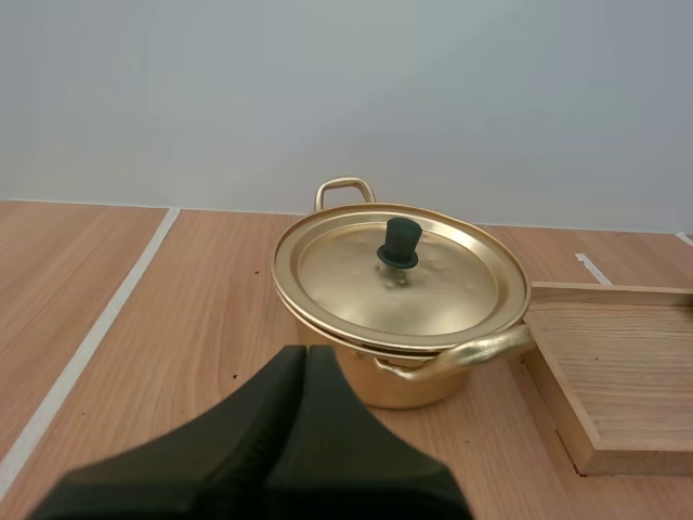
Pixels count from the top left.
* **the spot at pixel column 62, row 298 or the spot at pixel column 559, row 74 in front:** The spot at pixel column 62, row 298
* **the spot at pixel column 49, row 459 or the spot at pixel column 155, row 81 in front:** The spot at pixel column 49, row 459
* **the spot at pixel column 42, row 61 or the spot at pixel column 1, row 355 in front:** The spot at pixel column 1, row 355
* **distance the spot at pixel column 155, row 81 to the spot at pixel column 1, row 355:** 26.4 cm
* **depth at the spot at pixel column 440, row 205:** 48.6 cm
